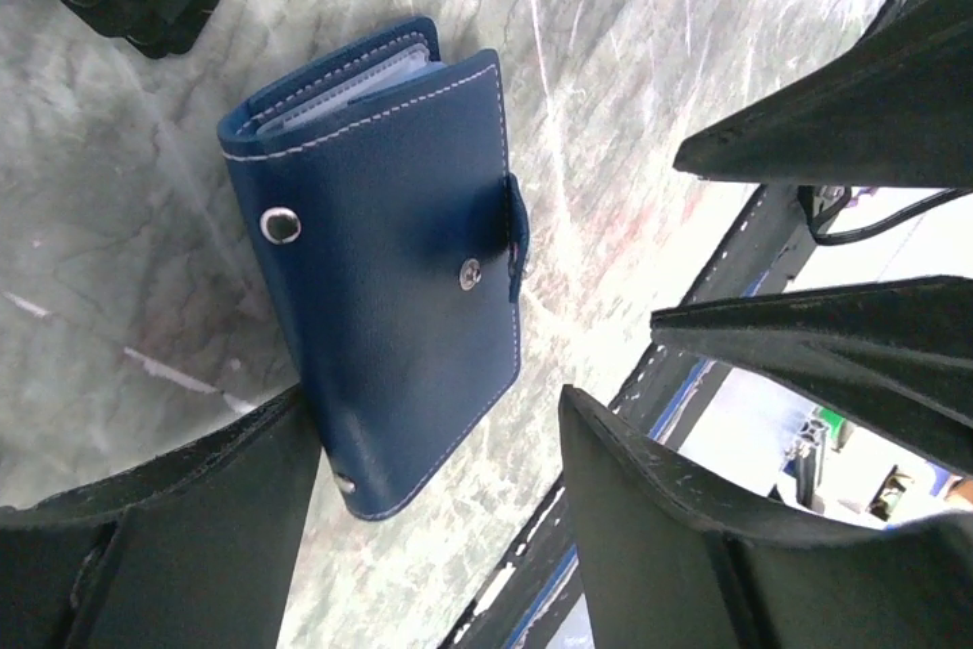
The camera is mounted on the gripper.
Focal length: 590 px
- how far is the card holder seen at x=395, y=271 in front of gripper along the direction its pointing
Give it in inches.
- 0.4 in.
